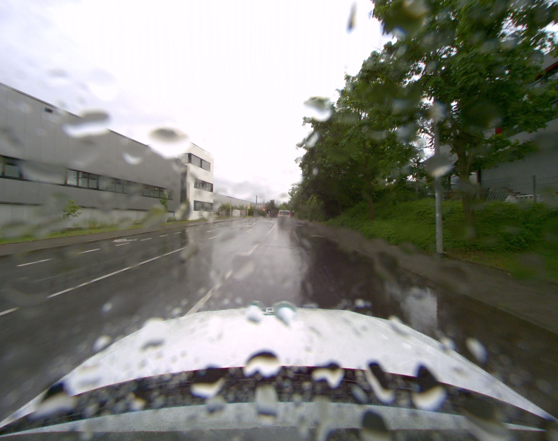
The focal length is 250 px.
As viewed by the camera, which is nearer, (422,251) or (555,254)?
(555,254)

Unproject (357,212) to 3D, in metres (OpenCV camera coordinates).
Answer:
(6.85, -0.72, 22.66)

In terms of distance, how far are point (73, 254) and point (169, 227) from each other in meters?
6.43

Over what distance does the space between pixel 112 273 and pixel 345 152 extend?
1370 cm

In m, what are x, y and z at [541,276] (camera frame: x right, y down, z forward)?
(5.53, 1.14, 5.65)

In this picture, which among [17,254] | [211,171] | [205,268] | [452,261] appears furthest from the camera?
[211,171]

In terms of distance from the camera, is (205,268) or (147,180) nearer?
(205,268)

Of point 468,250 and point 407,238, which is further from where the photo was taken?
point 407,238

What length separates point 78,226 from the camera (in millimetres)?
18643

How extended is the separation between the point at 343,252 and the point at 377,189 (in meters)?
14.3

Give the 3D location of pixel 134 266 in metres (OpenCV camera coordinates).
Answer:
(-4.11, 1.29, 7.13)

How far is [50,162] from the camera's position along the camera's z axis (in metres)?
18.2

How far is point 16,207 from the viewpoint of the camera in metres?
16.3

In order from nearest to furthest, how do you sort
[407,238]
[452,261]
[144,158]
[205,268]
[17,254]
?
[205,268]
[452,261]
[17,254]
[407,238]
[144,158]

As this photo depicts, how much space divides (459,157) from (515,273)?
4380 mm

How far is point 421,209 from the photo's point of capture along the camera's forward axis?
46.3ft

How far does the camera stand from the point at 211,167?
4795 centimetres

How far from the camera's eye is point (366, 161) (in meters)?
17.8

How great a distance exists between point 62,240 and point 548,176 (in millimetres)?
22923

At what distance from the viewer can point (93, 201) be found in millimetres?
21887

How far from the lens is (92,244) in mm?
11474

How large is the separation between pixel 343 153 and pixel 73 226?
19.9 m

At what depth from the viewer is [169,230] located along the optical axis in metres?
19.4
